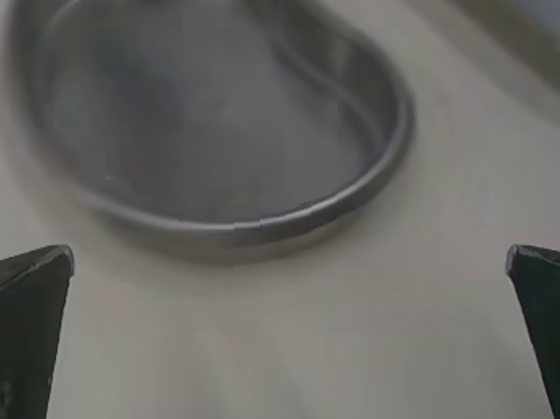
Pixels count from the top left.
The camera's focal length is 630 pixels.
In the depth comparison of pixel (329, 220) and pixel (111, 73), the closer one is pixel (329, 220).
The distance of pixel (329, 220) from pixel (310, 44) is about 85 millimetres.
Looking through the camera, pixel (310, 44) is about 233 millimetres away.
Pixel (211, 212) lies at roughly 193 millimetres from the camera.
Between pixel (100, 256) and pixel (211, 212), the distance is 36 millimetres.
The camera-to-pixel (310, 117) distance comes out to 215 millimetres.
